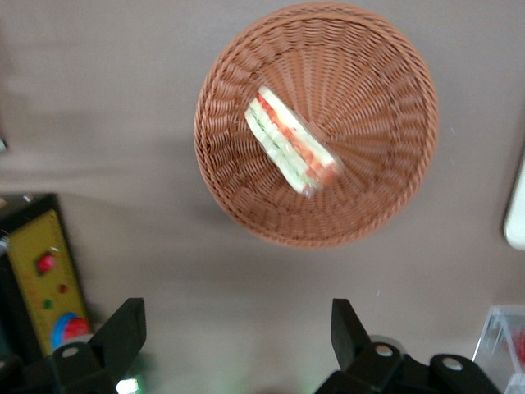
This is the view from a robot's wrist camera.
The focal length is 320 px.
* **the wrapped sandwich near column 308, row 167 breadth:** 5 cm
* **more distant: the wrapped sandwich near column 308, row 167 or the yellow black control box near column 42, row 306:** the yellow black control box
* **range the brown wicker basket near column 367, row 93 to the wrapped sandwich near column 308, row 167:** 16 cm
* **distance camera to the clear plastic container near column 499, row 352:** 54 cm
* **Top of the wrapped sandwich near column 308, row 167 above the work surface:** 13 cm
